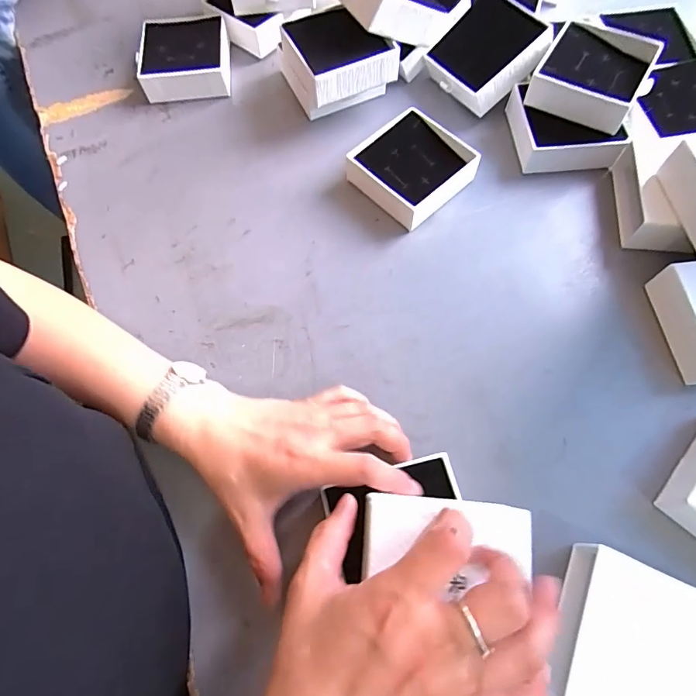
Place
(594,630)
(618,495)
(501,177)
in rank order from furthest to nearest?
(501,177) > (618,495) > (594,630)

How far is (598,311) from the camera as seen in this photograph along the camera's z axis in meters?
0.38

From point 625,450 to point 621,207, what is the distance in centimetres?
23.1

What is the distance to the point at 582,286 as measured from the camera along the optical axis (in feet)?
1.27

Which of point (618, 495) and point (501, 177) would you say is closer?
point (618, 495)

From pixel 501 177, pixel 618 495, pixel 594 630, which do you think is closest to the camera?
pixel 594 630

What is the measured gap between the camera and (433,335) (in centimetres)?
37.1

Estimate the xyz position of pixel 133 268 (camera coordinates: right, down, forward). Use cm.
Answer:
(-19.7, -7.3, 40.5)

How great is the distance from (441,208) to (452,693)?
367mm

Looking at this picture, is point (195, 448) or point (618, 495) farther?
point (618, 495)

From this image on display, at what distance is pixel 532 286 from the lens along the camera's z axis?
389 millimetres

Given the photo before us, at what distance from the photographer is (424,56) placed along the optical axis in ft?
1.51

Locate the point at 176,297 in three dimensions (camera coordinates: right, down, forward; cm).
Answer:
(-15.2, -4.5, 39.1)

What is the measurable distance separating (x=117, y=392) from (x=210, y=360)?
0.294ft

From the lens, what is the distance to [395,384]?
1.165 feet

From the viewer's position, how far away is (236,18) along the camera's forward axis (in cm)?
48.2

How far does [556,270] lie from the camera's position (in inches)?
15.56

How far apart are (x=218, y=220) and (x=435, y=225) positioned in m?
0.21

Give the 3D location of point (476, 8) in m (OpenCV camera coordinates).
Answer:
(0.131, -0.347, 0.452)

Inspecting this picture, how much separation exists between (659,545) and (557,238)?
26.0 cm

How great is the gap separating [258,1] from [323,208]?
25.0cm

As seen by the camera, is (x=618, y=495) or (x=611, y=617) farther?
(x=618, y=495)

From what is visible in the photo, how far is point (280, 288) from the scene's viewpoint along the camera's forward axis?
39.2 centimetres
